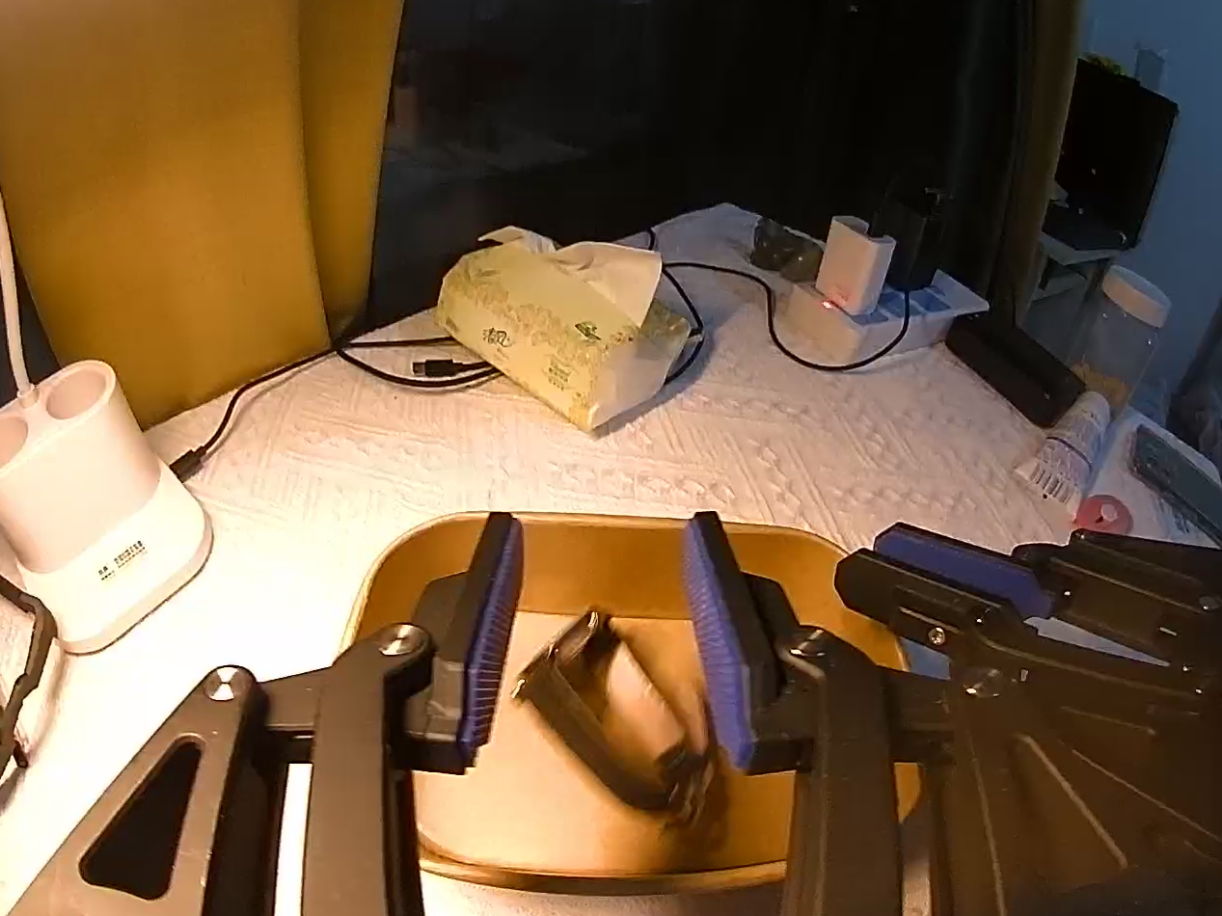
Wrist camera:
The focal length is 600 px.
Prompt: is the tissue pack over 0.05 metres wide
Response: Yes

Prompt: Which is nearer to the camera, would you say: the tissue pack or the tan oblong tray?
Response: The tan oblong tray

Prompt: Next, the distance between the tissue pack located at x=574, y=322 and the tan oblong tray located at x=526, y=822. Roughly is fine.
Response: 0.22 metres

